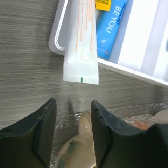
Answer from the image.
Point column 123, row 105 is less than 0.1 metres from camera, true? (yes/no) no
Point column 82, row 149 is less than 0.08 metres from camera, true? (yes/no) no
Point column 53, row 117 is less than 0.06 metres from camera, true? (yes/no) no
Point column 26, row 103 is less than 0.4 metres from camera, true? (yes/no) yes
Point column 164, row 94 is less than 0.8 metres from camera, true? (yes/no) yes
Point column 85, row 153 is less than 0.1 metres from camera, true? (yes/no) no
